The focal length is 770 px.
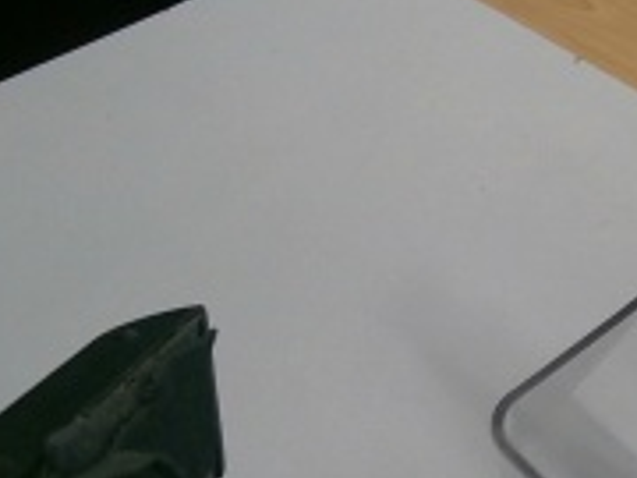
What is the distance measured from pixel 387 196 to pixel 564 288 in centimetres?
8.7

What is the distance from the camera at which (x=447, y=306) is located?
27.2 cm

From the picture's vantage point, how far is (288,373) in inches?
10.58

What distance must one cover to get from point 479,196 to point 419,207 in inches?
0.97

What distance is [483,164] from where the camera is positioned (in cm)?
31.9

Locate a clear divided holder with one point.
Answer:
(571, 416)

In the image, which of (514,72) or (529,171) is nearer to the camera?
(529,171)

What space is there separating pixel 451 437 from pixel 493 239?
0.087m

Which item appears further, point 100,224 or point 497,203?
point 100,224

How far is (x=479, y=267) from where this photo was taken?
0.281 metres

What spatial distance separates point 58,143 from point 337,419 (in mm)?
213

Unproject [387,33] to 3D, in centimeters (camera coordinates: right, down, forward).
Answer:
(3.7, -10.4, 40.2)

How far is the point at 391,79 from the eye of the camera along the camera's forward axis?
374mm

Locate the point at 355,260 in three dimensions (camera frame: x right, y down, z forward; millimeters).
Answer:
(15, 8, 298)

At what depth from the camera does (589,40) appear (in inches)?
15.68

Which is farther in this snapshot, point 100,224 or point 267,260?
point 100,224

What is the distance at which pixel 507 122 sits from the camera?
0.334 m

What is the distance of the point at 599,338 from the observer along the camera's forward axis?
0.421 feet
